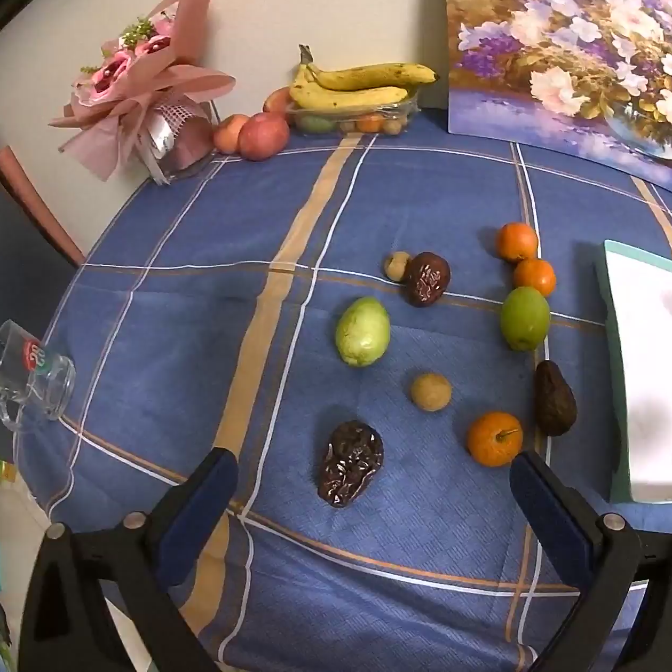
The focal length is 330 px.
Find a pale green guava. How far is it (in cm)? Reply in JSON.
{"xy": [362, 331], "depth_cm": 21.9}
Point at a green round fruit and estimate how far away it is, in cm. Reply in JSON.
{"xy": [524, 317], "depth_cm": 21.0}
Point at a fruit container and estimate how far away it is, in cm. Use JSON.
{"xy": [344, 121], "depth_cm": 38.4}
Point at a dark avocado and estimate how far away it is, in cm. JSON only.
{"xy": [554, 398], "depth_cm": 18.7}
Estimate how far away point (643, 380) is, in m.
0.205
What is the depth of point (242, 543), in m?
0.190
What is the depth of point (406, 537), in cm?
18.7
